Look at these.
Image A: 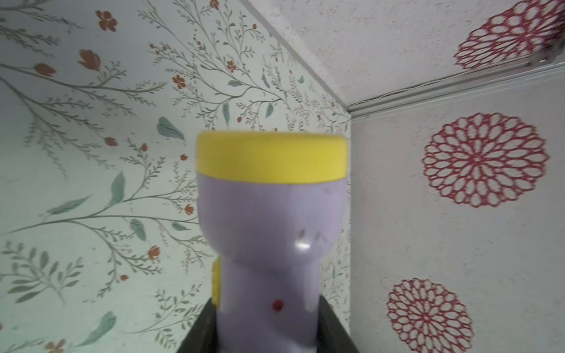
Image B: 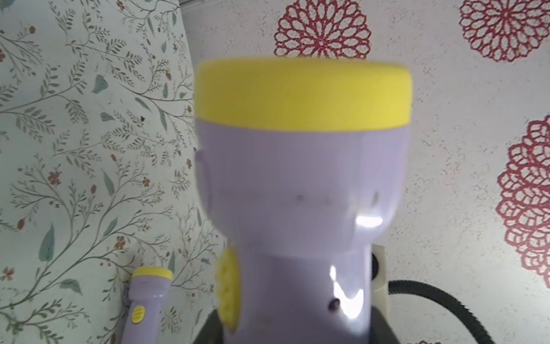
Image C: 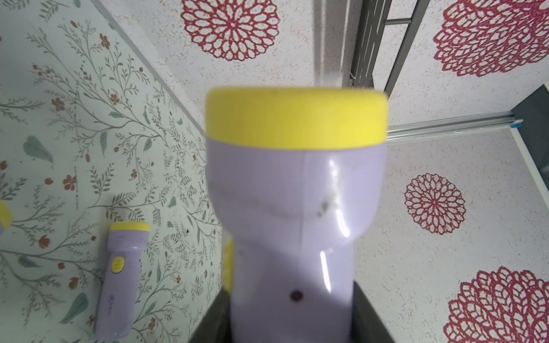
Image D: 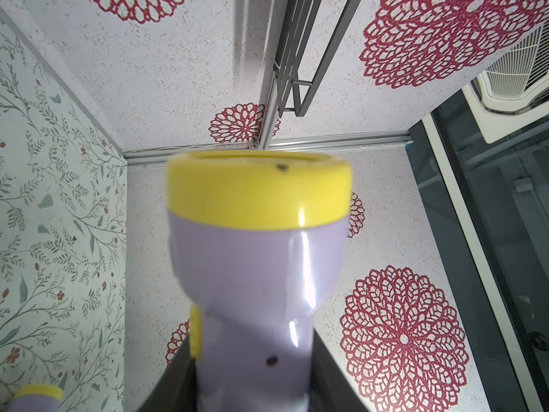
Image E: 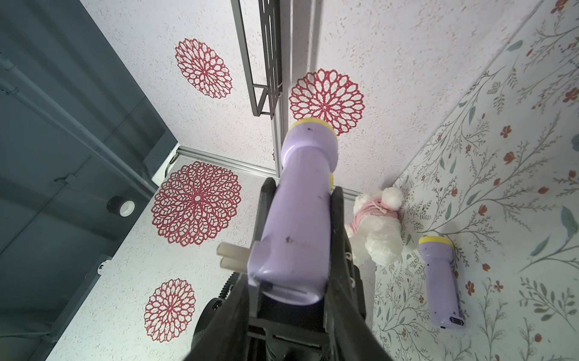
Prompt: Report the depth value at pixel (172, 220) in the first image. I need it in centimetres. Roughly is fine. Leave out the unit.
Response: 22

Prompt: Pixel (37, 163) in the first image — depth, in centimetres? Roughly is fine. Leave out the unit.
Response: 15

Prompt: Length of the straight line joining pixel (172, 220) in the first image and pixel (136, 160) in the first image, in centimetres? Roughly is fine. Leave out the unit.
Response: 7

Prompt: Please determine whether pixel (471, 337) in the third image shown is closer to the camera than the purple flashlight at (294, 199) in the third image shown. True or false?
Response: false

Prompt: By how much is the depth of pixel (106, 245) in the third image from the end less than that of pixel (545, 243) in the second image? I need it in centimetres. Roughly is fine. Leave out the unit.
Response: 29

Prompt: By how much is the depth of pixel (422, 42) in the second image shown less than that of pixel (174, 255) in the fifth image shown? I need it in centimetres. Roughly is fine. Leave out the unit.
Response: 15

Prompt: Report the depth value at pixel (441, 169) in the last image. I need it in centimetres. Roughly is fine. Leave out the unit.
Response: 42

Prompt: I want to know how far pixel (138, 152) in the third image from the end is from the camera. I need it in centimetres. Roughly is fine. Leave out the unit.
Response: 41

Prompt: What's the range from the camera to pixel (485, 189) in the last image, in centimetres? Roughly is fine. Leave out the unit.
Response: 30

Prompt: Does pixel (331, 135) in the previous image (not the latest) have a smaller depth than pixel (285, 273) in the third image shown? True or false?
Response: false

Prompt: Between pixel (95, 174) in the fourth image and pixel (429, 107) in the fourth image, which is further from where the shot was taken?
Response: pixel (429, 107) in the fourth image

